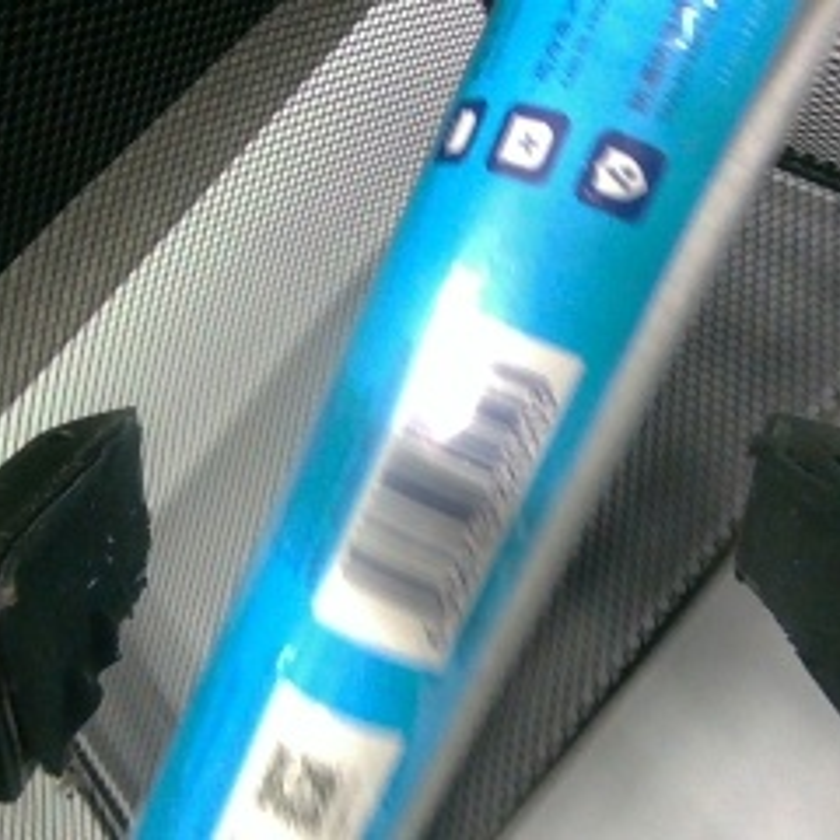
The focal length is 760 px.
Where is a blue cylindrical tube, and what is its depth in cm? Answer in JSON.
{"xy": [628, 96], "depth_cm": 12.1}
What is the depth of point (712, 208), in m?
0.128
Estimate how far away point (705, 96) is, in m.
0.122
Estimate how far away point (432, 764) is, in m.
0.145
